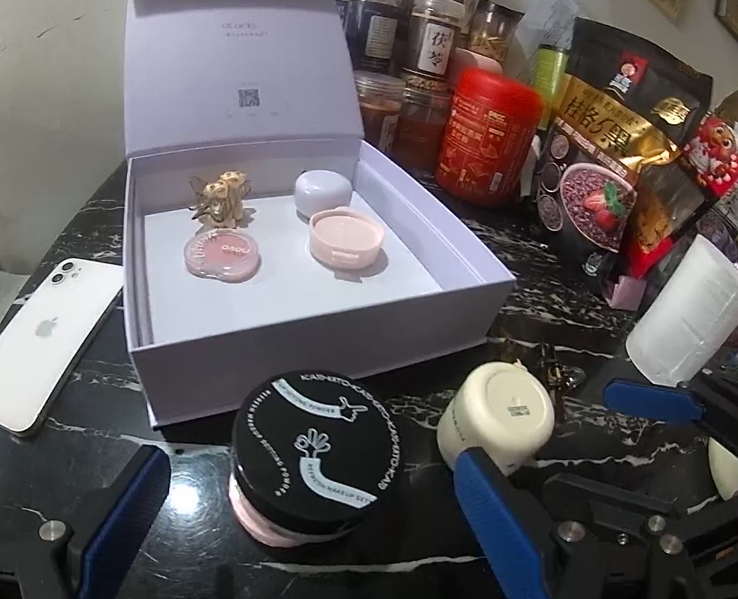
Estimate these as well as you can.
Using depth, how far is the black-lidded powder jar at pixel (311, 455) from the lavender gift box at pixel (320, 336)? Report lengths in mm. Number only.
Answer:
67
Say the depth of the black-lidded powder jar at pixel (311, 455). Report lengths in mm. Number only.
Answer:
132
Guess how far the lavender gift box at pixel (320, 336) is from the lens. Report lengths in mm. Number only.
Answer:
186
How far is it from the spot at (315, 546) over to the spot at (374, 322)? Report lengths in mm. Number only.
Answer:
113
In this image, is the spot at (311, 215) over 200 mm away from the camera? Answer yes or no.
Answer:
Yes.
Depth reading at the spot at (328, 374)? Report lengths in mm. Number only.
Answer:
163
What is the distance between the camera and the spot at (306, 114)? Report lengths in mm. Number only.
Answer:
340
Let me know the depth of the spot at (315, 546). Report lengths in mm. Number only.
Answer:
151
